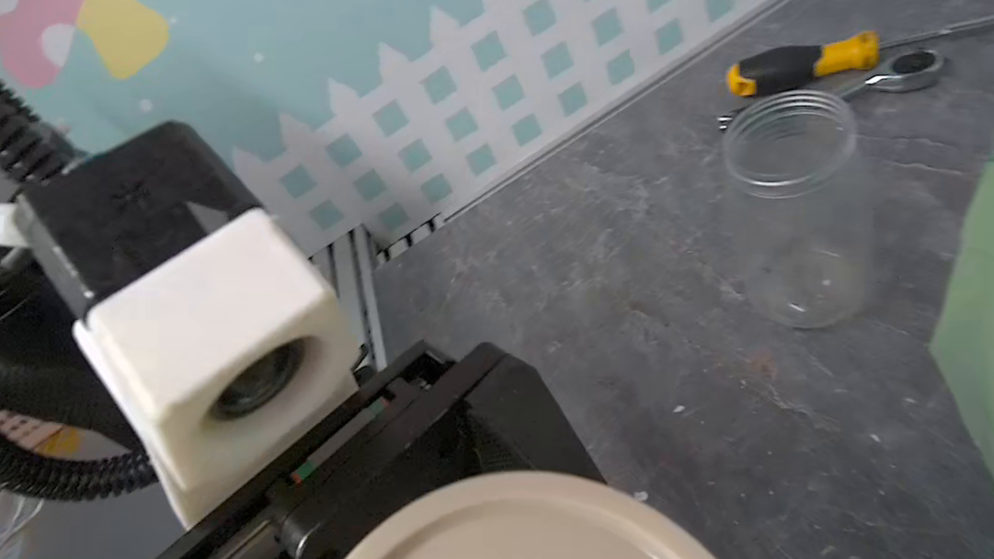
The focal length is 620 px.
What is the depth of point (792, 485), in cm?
34.8
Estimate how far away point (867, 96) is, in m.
0.480
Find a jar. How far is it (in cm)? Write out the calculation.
Location: (798, 218)
Edge pixels: (785, 94), (809, 326)
Apparent size = √((809 − 785)² + (326 − 94)²) = 233 px
Real size ≈ 13.4 cm
Distance = focal length × real size / apparent size = 620 × 13.4 / 233 = 35.7 cm
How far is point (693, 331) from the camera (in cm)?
43.6
